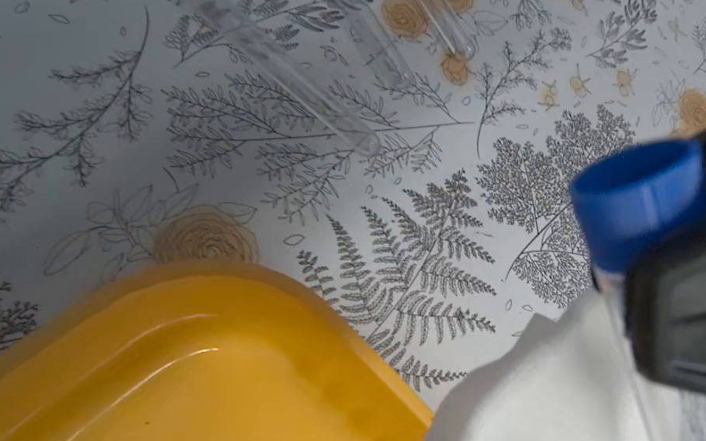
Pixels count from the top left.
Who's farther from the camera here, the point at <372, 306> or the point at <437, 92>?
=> the point at <437, 92>
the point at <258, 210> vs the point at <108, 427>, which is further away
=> the point at <258, 210>
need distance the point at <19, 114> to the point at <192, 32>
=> roughly 78 mm
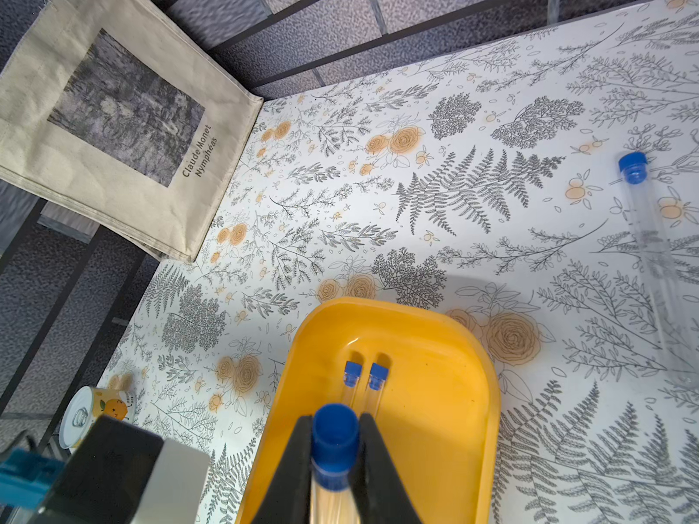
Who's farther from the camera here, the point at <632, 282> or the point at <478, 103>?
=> the point at <478, 103>
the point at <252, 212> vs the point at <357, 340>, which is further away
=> the point at <252, 212>
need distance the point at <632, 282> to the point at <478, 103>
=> roughly 232 mm
